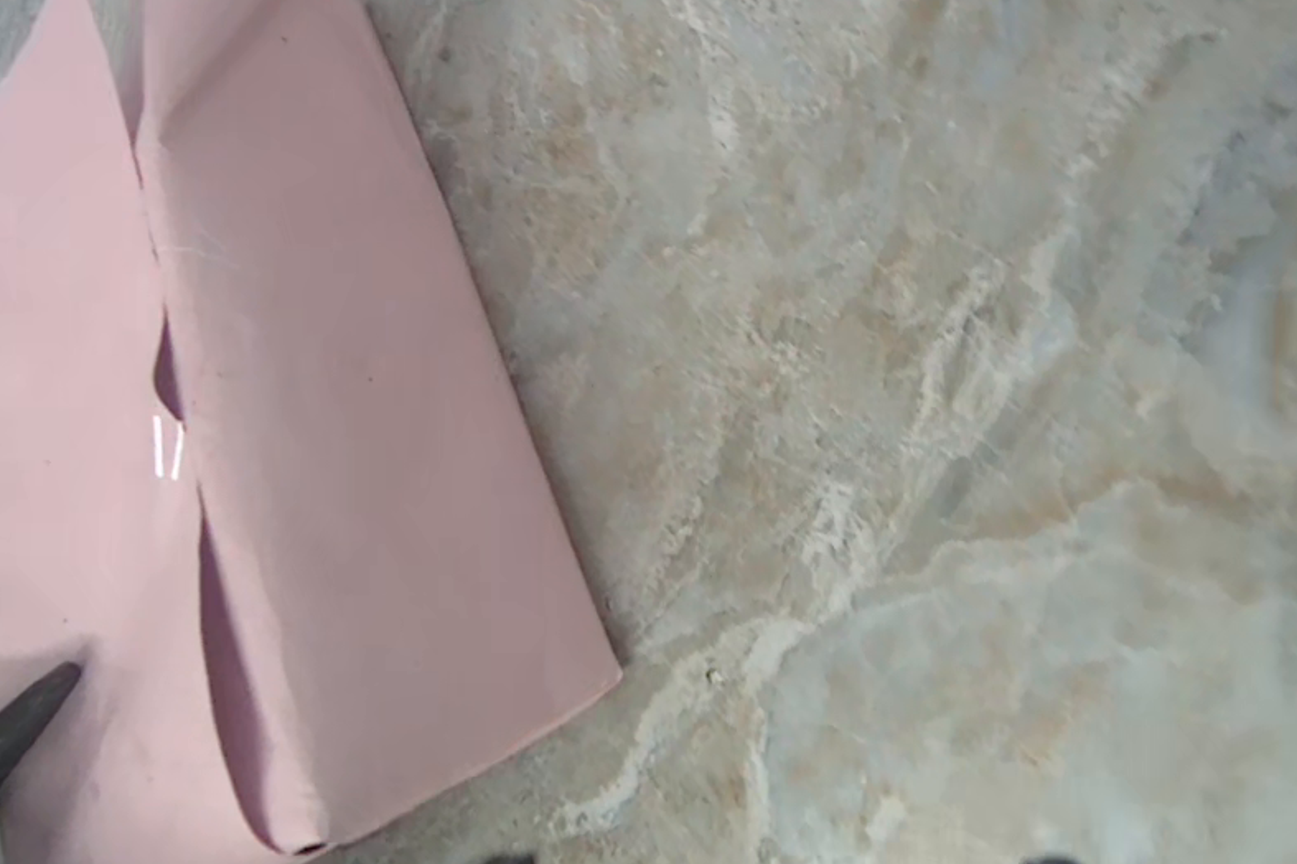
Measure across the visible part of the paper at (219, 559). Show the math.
Physical span ≈ 19.2 cm
Opposite edges: (25, 42), (326, 845)
Span in pixels = √((326 - 25)² + (845 - 42)²) = 858 px
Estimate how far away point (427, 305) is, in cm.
27.4
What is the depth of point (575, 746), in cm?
27.3
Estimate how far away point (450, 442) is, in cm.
25.5
